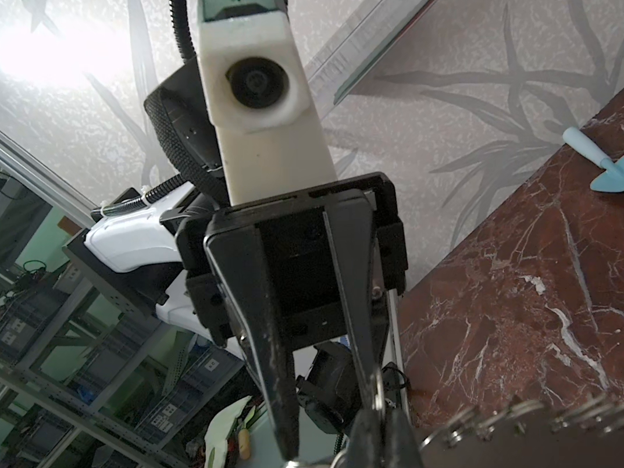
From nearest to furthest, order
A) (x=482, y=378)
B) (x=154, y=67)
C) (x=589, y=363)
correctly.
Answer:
(x=589, y=363) < (x=482, y=378) < (x=154, y=67)

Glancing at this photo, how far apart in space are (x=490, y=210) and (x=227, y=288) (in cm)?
71.5

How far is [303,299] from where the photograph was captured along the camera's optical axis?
19.6cm

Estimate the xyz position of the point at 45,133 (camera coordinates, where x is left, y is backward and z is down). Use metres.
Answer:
(0.477, -0.801, -0.178)

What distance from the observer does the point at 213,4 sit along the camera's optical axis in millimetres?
136

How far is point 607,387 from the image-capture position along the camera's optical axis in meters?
0.33

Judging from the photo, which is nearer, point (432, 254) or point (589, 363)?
point (589, 363)

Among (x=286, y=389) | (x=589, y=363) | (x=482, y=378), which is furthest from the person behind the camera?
(x=482, y=378)

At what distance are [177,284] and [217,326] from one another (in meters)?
0.32

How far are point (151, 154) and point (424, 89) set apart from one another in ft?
1.71

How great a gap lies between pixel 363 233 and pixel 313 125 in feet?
0.17

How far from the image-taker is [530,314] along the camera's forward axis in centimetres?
45.5

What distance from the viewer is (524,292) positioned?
48.7cm

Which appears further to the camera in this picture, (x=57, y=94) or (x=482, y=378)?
(x=57, y=94)

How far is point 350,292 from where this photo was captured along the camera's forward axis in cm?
14.1

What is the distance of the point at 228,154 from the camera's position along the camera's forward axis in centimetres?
18.1

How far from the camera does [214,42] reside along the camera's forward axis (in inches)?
5.24

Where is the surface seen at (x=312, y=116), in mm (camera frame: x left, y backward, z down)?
(-1, -171, -48)

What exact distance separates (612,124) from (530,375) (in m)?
0.40

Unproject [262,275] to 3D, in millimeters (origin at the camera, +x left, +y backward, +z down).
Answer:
(17, -151, 14)

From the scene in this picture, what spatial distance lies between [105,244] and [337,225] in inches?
12.92

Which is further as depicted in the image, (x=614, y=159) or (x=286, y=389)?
(x=614, y=159)

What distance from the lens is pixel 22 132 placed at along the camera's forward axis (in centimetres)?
80.7
